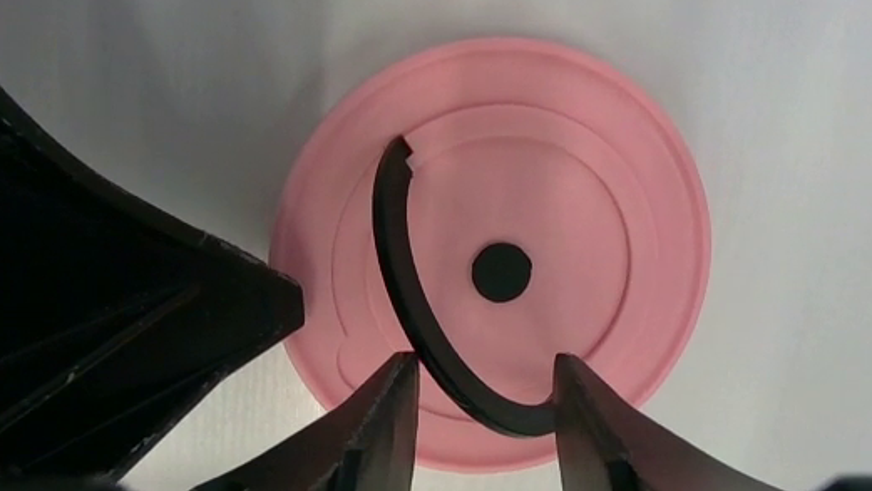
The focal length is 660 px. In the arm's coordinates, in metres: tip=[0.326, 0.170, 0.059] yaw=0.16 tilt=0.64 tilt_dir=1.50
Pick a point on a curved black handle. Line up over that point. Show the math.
Curved black handle: pixel (509, 418)
Spot straight below the gripper: (459, 311)
Error right in the image ≈ 0.007 m
Error up in the image ≈ -0.016 m
Image right, in the arm's axes = (cos(yaw), sin(yaw)) = (cos(0.16), sin(0.16)) = (0.987, 0.159)
Image up, in the arm's axes = (-sin(yaw), cos(yaw)) = (-0.159, 0.987)
Move = error right × image right + error up × image up = 0.007 × (0.987, 0.159) + (-0.016) × (-0.159, 0.987) = (0.009, -0.015) m
Goal = tip + move = (0.326, 0.170) + (0.009, -0.015) = (0.335, 0.155) m
Distance to move = √(0.009² + (-0.015)²) = 0.017 m
Lined up before moving (within 0.02 m)? 0.017 < 0.02, so yes
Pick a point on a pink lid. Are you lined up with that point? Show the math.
Pink lid: pixel (546, 155)
Spot straight below the gripper: (459, 311)
Error right in the image ≈ 0.026 m
Error up in the image ≈ 0.044 m
Image right, in the arm's axes = (cos(yaw), sin(yaw)) = (cos(0.16), sin(0.16)) = (0.987, 0.159)
Image up, in the arm's axes = (-sin(yaw), cos(yaw)) = (-0.159, 0.987)
Move = error right × image right + error up × image up = 0.026 × (0.987, 0.159) + 0.044 × (-0.159, 0.987) = (0.019, 0.048) m
Goal = tip + move = (0.326, 0.170) + (0.019, 0.048) = (0.345, 0.218) m
Distance to move = √(0.019² + 0.048²) = 0.052 m
Lined up (within 0.02 m)? 0.052 ≥ 0.02, so no
